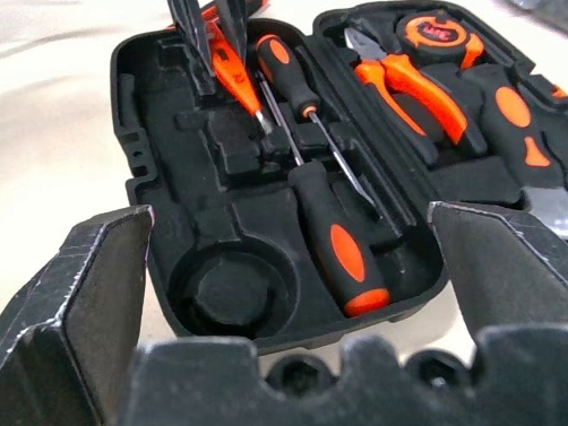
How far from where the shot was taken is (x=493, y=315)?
8.1 cm

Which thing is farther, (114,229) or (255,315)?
(255,315)

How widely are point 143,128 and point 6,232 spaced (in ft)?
0.32

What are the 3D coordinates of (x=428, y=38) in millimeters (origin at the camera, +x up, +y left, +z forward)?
(131, -108, 337)

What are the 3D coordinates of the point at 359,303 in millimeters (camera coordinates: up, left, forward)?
(-41, -34, 207)

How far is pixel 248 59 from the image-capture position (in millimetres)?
318

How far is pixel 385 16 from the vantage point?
364mm

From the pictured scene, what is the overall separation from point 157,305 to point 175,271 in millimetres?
24

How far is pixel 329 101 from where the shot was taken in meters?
0.29

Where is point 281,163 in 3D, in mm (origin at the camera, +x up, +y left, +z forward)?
(29, 2, 262)

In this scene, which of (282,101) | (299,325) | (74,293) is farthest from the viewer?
(282,101)

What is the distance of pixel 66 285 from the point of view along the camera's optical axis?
0.06m

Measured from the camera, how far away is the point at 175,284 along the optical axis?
0.20 m

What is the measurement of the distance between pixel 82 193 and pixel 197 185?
6.7 cm

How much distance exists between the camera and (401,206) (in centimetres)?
24.1

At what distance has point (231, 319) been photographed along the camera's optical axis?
198mm

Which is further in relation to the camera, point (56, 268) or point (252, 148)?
point (252, 148)

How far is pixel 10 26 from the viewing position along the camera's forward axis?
34.7cm

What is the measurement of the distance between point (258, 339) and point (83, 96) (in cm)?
22.0

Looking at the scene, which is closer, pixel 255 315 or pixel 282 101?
pixel 255 315

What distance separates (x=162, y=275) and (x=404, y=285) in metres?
0.12

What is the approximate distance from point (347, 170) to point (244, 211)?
0.07m

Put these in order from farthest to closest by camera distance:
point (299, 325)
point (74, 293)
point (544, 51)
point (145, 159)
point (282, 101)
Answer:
1. point (544, 51)
2. point (282, 101)
3. point (145, 159)
4. point (299, 325)
5. point (74, 293)
